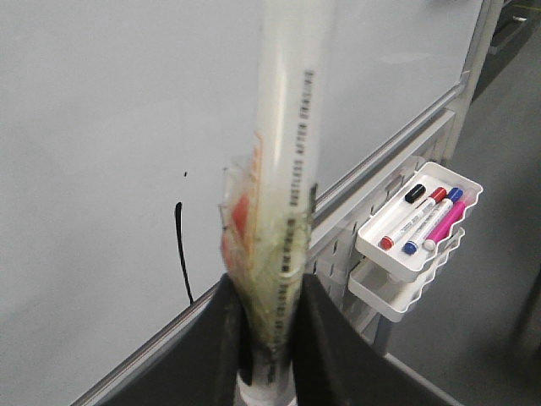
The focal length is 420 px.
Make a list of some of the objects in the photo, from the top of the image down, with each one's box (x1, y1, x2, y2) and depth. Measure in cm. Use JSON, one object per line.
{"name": "whiteboard", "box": [0, 0, 481, 406], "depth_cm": 18.2}
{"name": "white plastic tray", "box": [356, 162, 483, 283], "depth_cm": 49.8}
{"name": "black marker cap", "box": [405, 184, 426, 204], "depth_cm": 60.0}
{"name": "red marker", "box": [380, 187, 447, 250], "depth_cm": 57.4}
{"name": "blue marker", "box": [402, 188, 463, 255], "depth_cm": 52.5}
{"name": "pink marker", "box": [424, 189, 475, 250], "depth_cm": 54.0}
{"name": "white plastic tray", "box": [348, 228, 465, 322], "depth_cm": 58.6}

